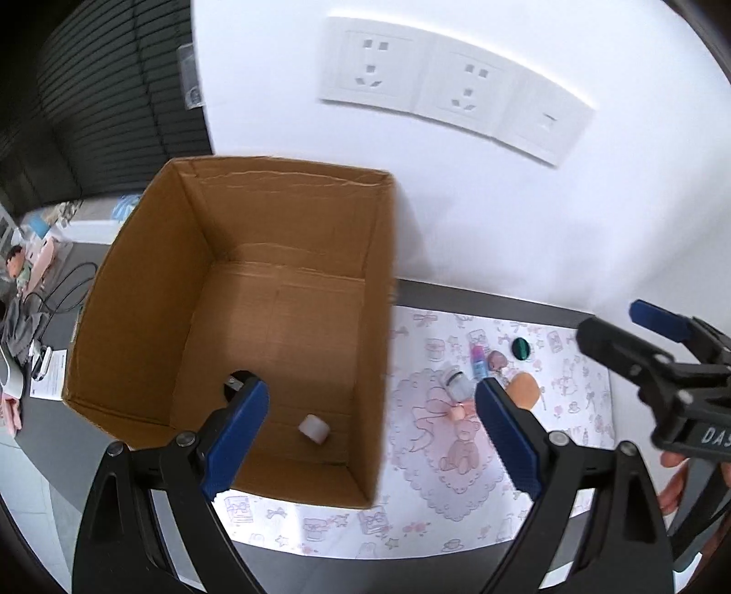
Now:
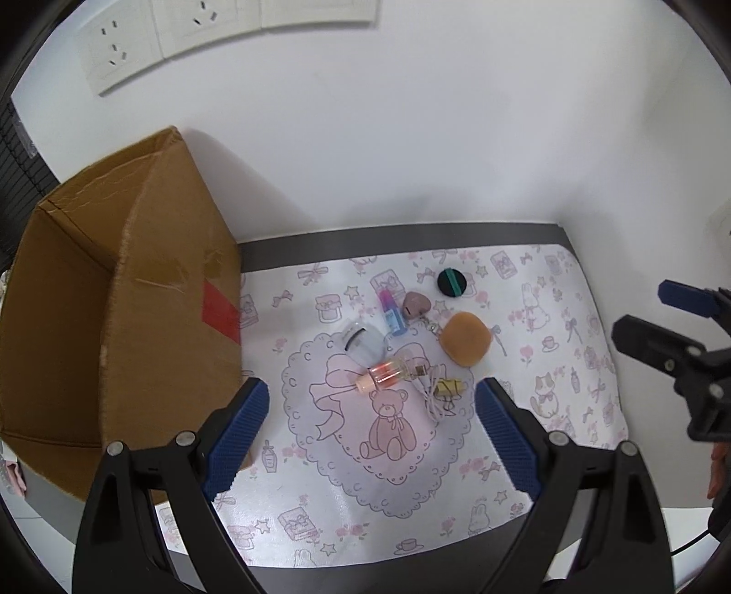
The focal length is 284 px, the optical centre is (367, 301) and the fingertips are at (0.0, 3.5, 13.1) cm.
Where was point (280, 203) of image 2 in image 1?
[419, 255]
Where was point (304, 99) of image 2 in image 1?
[486, 194]
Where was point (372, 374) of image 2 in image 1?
[462, 407]
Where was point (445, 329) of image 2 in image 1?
[511, 382]
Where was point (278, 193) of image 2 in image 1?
[423, 248]
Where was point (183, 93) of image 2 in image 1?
[407, 148]
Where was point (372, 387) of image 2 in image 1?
[460, 417]
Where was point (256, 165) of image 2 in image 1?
[423, 224]
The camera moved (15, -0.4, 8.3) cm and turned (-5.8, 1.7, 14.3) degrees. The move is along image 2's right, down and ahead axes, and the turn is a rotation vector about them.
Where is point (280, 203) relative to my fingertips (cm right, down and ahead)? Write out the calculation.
In image 1: (419, 255)
Lens distortion: too large to triangulate
Estimated depth ≈ 32.0 cm
Right of the camera ≈ -10.6 cm
Down from the camera ≈ -12.0 cm
From the fingertips = (right, down, depth) - fingertips = (-10.6, -12.0, 32.0) - (0.0, 3.5, 13.1) = (-10.6, -15.5, 18.9) cm
Between the fingers? no
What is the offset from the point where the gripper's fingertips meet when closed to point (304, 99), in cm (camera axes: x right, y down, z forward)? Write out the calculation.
In image 1: (486, 194)
Lens distortion: too large to triangulate
Estimated depth ≈ 20.0 cm
Right of the camera ≈ -5.6 cm
Down from the camera ≈ -18.0 cm
From the fingertips = (right, down, depth) - fingertips = (-5.6, -18.0, 20.0) - (0.0, 3.5, 13.1) = (-5.6, -21.5, 6.9) cm
Between the fingers? no
